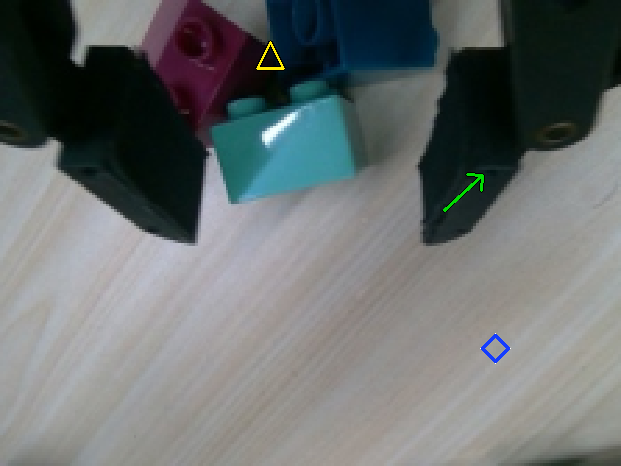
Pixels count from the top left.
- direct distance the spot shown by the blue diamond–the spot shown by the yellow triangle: 11.1 cm
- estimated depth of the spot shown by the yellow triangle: 11.4 cm
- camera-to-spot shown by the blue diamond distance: 13.0 cm
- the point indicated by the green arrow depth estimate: 6.8 cm
